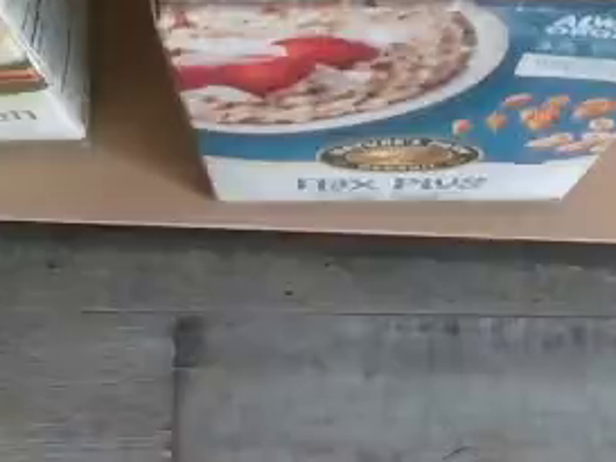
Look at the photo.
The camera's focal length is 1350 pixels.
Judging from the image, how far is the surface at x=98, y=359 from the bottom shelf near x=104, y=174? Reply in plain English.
approx 10.3 cm
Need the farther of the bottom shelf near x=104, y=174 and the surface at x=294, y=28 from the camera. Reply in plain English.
The bottom shelf near x=104, y=174 is the more distant one.
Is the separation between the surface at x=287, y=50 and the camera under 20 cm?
no
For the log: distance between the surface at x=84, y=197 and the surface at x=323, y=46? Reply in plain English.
It comes to 19.6 cm.
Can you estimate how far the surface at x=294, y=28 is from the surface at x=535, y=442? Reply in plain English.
Around 30.1 cm.
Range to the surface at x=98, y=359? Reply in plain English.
56.6 cm or so.
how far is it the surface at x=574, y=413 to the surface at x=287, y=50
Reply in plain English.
approx 28.7 cm
